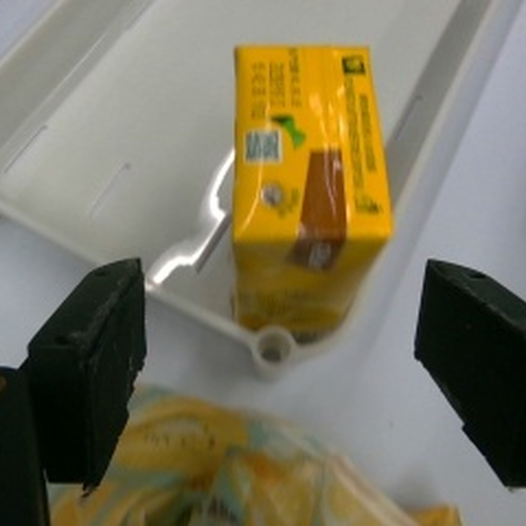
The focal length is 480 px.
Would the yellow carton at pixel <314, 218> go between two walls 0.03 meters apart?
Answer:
no
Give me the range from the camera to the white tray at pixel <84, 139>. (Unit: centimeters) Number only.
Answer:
26
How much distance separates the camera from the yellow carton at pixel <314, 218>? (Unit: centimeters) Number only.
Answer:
12
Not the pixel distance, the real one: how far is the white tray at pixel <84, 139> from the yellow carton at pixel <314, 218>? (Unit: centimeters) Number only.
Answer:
18
